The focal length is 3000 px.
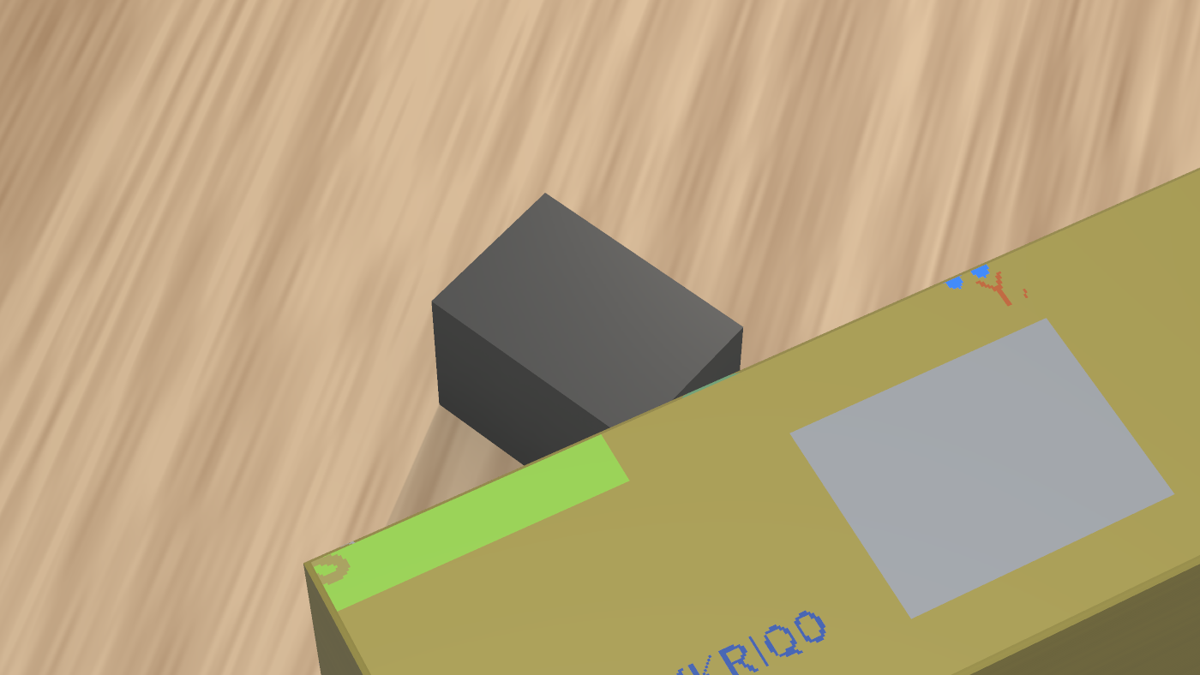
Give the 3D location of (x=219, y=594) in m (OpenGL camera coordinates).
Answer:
(-0.088, -0.060, -0.694)

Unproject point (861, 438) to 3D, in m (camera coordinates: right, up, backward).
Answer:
(0.035, -0.014, -0.402)

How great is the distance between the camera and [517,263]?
69.2cm

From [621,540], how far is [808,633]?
2.8 centimetres

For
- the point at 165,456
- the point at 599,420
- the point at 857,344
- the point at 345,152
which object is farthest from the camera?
the point at 345,152

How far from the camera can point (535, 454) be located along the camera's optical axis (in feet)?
2.313

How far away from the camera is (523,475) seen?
39.8cm

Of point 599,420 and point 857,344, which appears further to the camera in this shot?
point 599,420

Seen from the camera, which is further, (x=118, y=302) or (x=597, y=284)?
(x=118, y=302)

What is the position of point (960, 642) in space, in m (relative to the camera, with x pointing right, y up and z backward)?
(0.046, -0.039, -0.385)

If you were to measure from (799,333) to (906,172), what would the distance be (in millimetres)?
57

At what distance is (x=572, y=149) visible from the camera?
0.766 m

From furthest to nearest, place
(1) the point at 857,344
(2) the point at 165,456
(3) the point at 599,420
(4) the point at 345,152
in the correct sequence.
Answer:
(4) the point at 345,152 > (2) the point at 165,456 > (3) the point at 599,420 > (1) the point at 857,344

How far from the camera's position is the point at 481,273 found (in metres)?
0.691

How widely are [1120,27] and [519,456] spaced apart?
0.677 ft

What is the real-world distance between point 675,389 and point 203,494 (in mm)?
119

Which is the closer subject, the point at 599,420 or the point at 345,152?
the point at 599,420

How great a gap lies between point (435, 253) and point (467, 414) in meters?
0.052

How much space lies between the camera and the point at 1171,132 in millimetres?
770

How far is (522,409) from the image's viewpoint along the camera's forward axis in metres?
0.693

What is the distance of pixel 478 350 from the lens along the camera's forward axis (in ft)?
2.255

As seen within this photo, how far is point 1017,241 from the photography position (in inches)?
29.56

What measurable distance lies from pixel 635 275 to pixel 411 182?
9.3 centimetres
